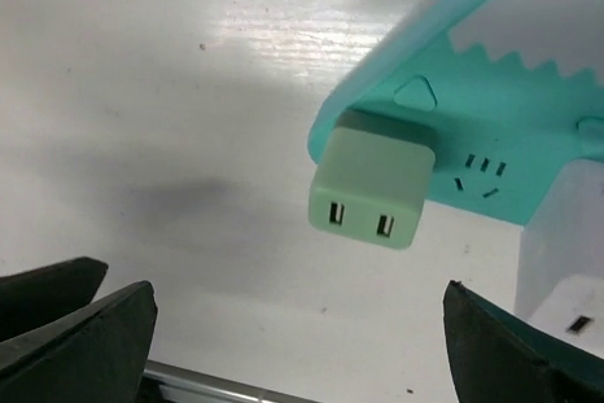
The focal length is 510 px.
Ignoring the half of the frame that the white adapter block at 591,292 is in, which half remains to look at, right or left?
a. left
b. right
a
Is there more horizontal room between the teal triangular plastic power strip at 510,123 and the right edge of the photo than between it and the left edge?
a. yes
b. no
b
Would pushing the white adapter block at 591,292 toward the small pale green square plug at 372,179 send it rightward in this image?
a. no
b. yes
a
Would a small rightward shift of the gripper, as seen by the wrist camera, take it away from or toward the teal triangular plastic power strip at 510,123?
a. away from
b. toward
b
